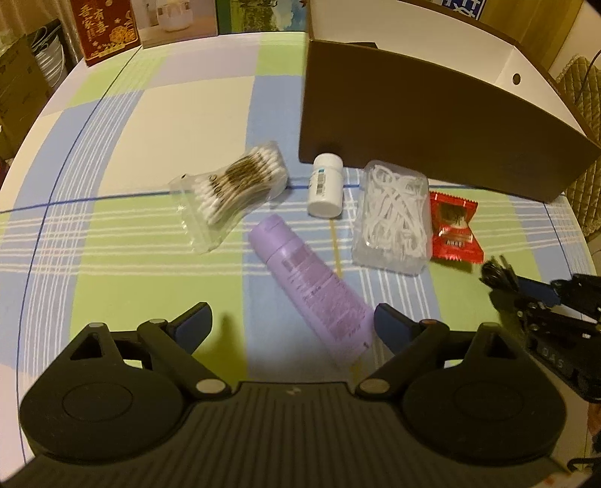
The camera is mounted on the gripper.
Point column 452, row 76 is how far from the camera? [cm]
It's about 14.2 cm away.
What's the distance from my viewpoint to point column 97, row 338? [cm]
7.3 cm or so.
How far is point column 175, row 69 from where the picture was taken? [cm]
I'd say 31.3 cm.
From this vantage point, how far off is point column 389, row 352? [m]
0.176 m.
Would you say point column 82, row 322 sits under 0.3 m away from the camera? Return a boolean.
True
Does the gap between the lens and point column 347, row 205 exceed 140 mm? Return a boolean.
True
